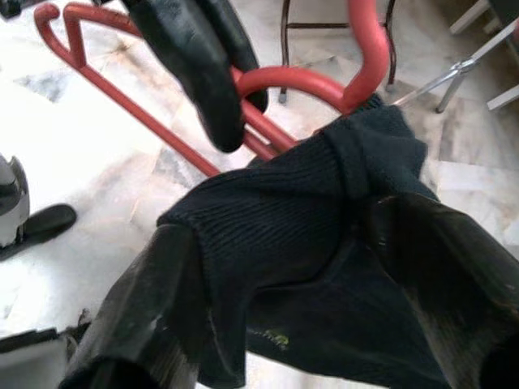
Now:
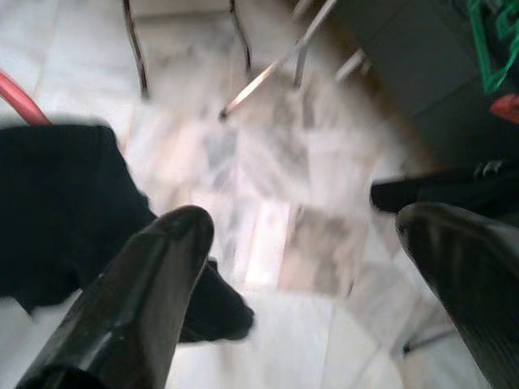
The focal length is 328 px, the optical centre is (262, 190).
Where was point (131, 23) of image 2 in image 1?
[286, 27]
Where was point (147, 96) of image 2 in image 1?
[284, 99]
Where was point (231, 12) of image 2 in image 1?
[384, 26]
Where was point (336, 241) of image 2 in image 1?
hidden
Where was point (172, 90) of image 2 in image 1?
[308, 97]
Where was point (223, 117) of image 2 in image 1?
hidden
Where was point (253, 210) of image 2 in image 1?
hidden
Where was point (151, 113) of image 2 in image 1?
[284, 115]
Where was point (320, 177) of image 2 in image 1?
hidden
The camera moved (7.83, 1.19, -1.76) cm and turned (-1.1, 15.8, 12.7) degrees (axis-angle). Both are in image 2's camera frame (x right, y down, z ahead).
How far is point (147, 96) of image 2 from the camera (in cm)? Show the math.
Match in image 1: (284, 99)
Lens distortion: small
Without the rotation = (284, 99) rotated by (1.1, -15.8, -12.7) degrees = (171, 97)
Parallax in x = 171 - 147 = 24 px
Pixels from centre = 171 - 262 = -91 px
Depth = (focal length × move right - pixels from centre × move ahead) / parallax = (328 × 7.83 - (-91) × (-1.76)) / 24 = (2568.24 - 160.16) / 24 = 2408.08 / 24 = 100.3 cm
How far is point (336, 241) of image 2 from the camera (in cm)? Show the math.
Match in image 1: hidden, so can't triangulate
Depth by eye ≈ 114.1 cm
